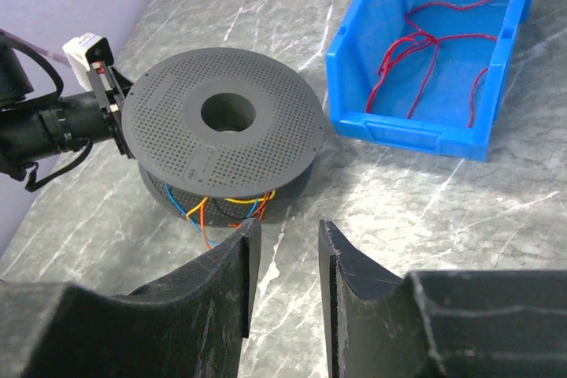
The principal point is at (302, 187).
(1) What is the 3D position of the spool relative to the camera, given as x, y, z in cm with axes x right, y forward, z up?
Solution: (-8.5, 37.7, 7.6)
